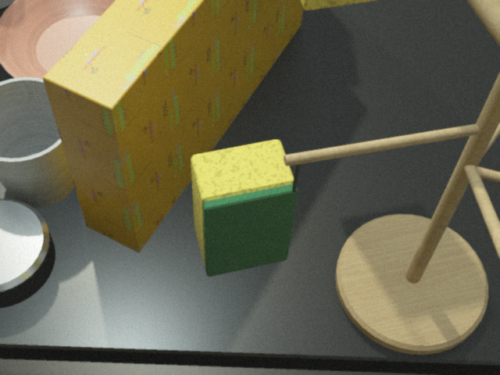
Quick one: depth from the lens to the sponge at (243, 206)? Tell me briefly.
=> 43.0 cm.
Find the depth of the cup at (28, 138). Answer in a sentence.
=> Its depth is about 64.0 cm.
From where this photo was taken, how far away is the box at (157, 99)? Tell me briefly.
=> 50.8 cm from the camera.
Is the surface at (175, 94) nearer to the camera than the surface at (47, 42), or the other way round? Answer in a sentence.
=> That would be the surface at (175, 94).
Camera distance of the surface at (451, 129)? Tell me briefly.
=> Depth: 42.1 cm.
